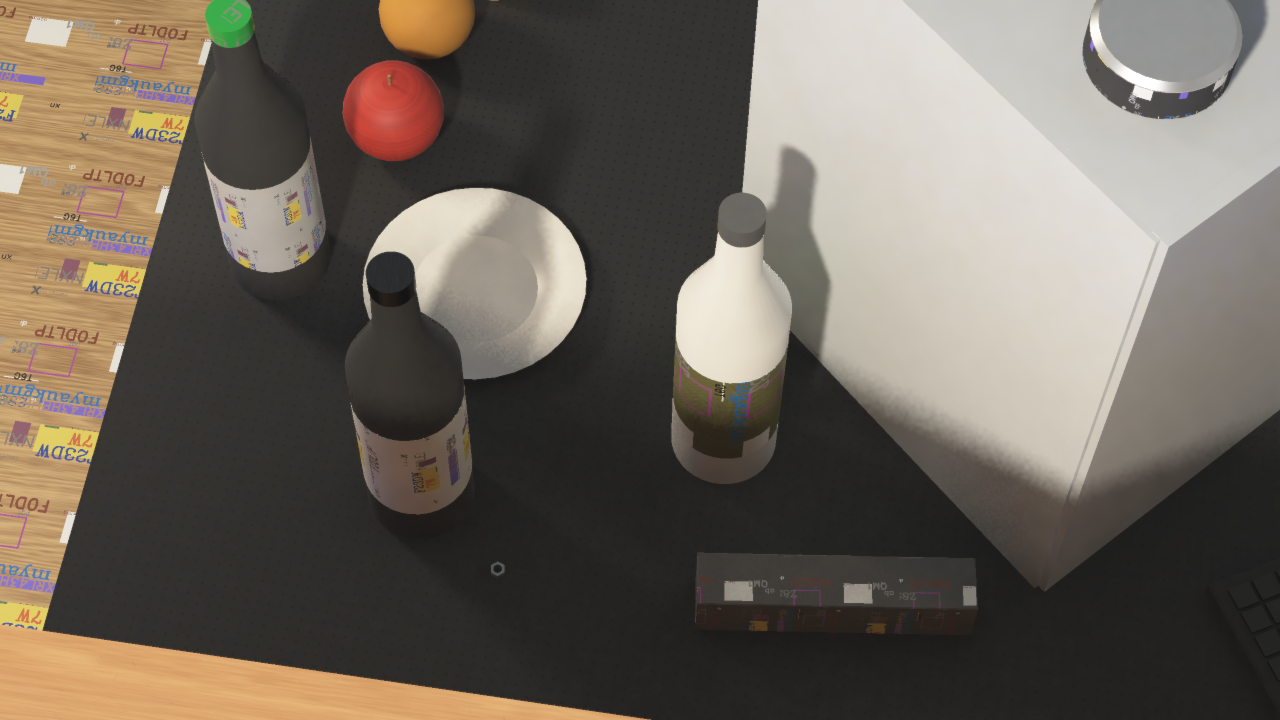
The estimated distance from the plate @ 490,275 to the bottle @ 260,164 is 0.2 m.
Of the plate @ 490,275 and the can @ 1162,54, the one nearer the lens is the can.
The camera sees the box @ 835,593 at a depth of 1.8 m.
Relative to the camera, the bottle @ 260,164 sits at a depth of 1.8 m.
Seen from the camera, the spot at pixel 882,348 lies at a depth of 1.8 m.
